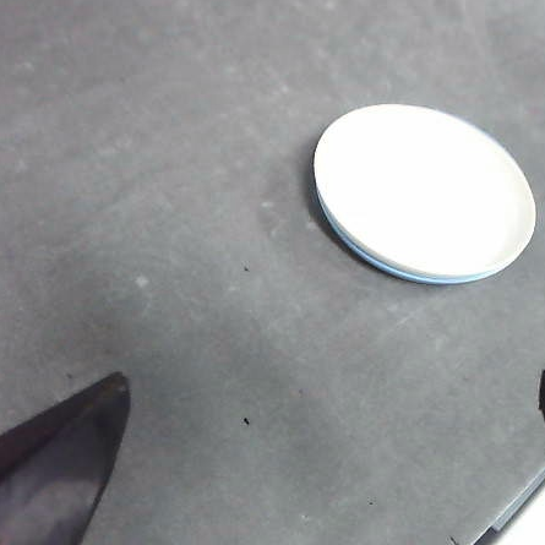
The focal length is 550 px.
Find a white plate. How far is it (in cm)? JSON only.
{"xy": [423, 191], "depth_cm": 51.8}
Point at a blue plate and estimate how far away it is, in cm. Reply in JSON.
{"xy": [359, 252], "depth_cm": 46.0}
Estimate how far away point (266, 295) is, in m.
0.44
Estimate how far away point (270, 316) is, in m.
0.43
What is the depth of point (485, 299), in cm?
47.2
